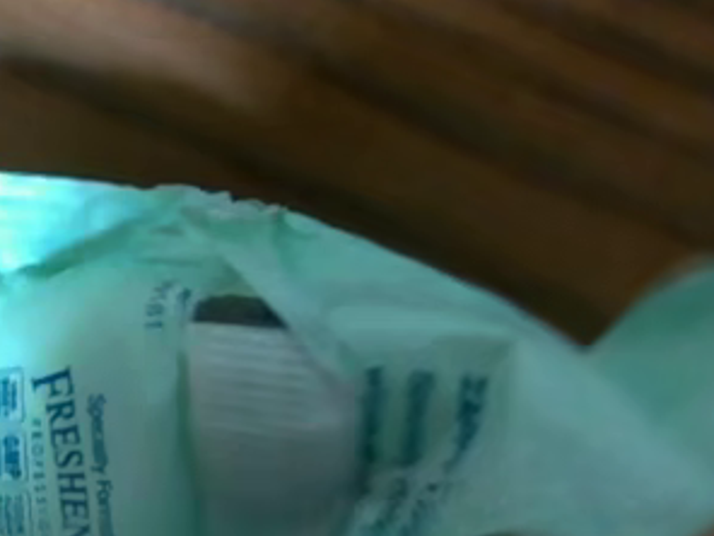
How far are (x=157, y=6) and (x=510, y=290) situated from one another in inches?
1.92

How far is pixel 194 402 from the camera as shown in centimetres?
7.0

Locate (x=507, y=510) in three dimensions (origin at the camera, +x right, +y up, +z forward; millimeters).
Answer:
(13, -21, 70)

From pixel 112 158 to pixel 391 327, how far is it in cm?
3.6

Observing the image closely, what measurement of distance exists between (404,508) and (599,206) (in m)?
0.039

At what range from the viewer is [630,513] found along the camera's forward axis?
7.5cm

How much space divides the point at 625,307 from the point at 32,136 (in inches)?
2.67

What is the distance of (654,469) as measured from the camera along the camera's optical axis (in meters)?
0.078

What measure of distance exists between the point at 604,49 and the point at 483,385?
3.7cm

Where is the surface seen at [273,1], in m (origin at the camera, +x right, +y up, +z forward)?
(-0.009, 0.027, 0.082)

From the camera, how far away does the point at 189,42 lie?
3.22 inches

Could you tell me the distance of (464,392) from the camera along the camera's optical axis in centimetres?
7.3

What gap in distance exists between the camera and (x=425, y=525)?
6.9 cm

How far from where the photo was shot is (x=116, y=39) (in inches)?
3.19

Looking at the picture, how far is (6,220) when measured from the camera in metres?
0.081

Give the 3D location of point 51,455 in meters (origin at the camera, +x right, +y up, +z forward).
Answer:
(-0.027, -0.017, 0.066)

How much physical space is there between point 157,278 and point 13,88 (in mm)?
29

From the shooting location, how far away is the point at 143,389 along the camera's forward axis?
0.069 m
